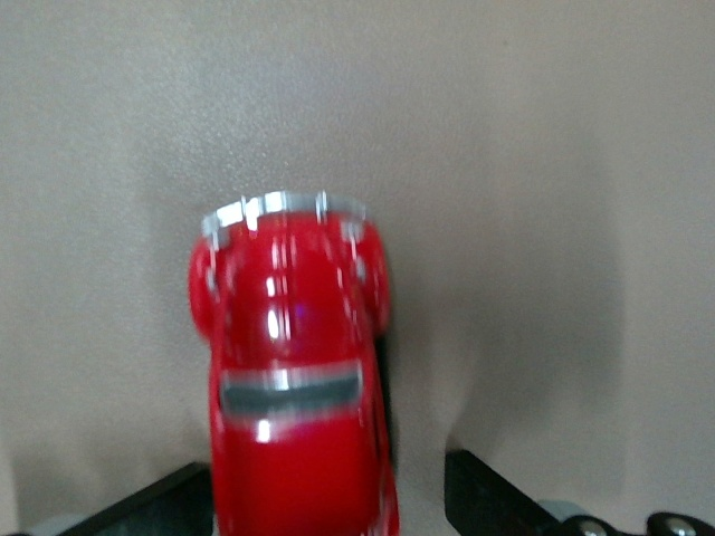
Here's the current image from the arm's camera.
Tell me how to nudge the arm so it's aiming right at the toy at [288, 293]. [inches]
0.3 inches to the left / 2.5 inches up

